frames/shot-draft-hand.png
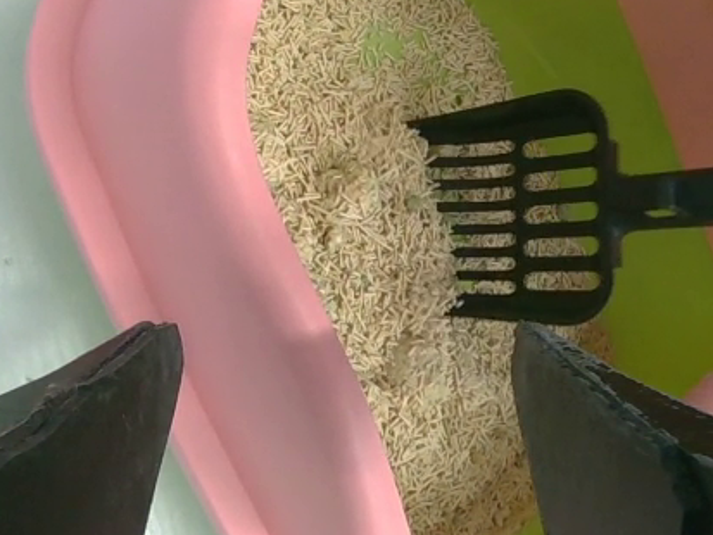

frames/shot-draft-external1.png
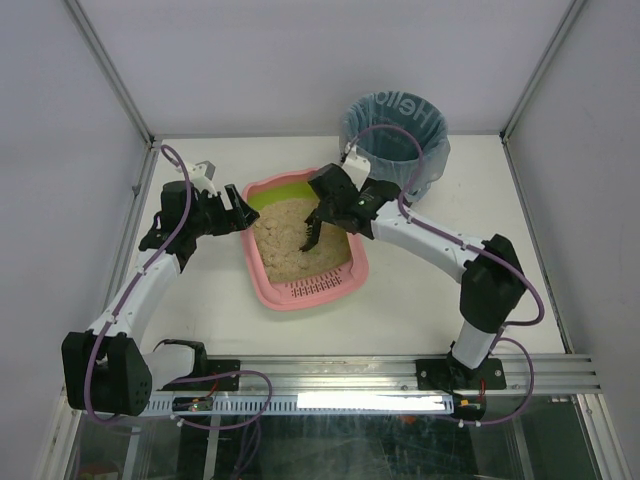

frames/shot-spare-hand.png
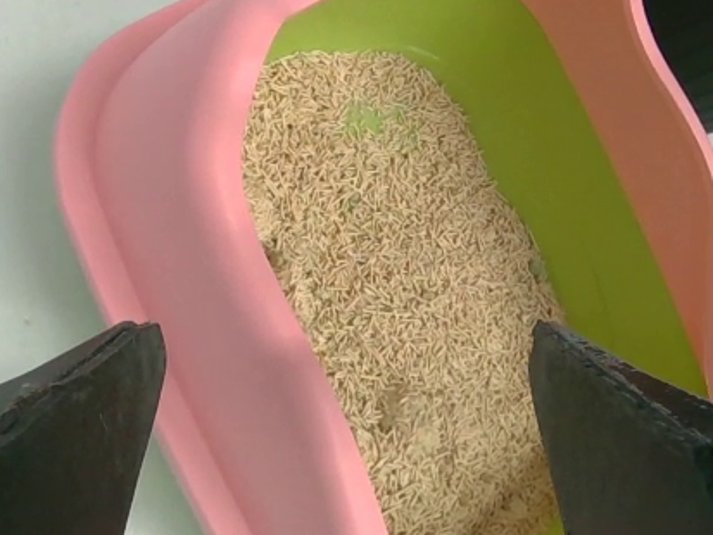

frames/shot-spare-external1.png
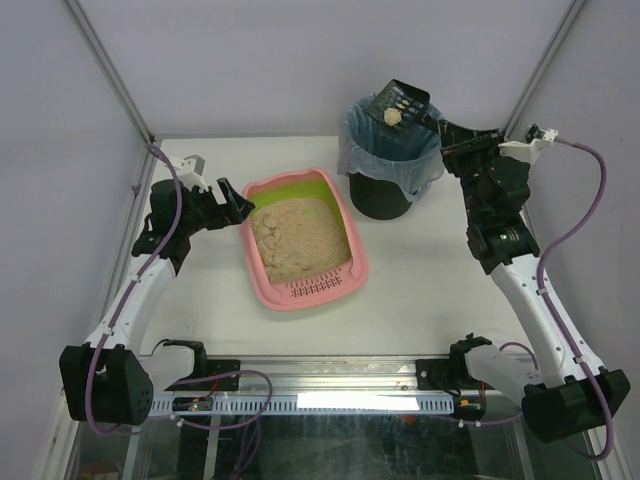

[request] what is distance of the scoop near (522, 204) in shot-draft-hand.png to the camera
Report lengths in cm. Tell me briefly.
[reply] 31.3 cm or so.
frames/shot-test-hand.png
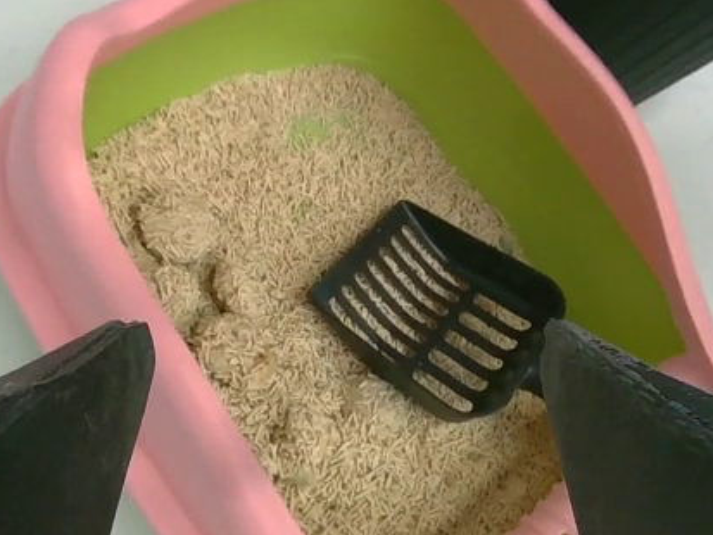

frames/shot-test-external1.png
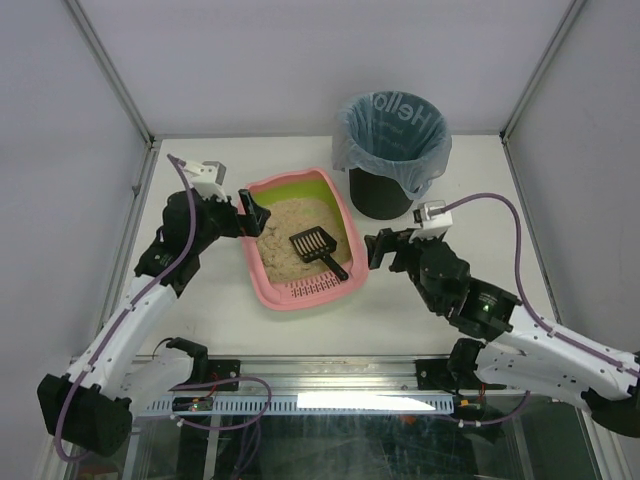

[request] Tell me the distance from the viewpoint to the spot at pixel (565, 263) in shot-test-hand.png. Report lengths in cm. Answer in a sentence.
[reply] Its depth is about 40.2 cm.
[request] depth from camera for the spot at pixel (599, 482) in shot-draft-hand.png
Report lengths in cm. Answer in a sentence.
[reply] Its depth is about 9.7 cm.
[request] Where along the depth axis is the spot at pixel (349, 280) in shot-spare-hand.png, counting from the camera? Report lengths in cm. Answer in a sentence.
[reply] The camera is 34.5 cm from the spot at pixel (349, 280) in shot-spare-hand.png.
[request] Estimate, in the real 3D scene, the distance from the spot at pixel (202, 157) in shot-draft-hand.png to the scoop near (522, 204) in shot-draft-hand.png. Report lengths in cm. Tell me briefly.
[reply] Just about 19.2 cm.
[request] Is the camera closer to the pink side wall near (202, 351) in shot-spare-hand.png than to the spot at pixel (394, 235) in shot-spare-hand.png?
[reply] yes
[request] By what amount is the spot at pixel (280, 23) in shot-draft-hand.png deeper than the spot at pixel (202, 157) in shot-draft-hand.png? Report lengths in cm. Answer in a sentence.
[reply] My estimate is 14.5 cm.
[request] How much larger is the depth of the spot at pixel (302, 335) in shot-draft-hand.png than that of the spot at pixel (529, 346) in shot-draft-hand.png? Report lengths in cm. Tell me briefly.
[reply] Roughly 3.0 cm.
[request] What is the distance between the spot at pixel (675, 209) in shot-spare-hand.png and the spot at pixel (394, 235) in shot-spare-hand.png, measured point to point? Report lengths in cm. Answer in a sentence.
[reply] It comes to 14.4 cm.
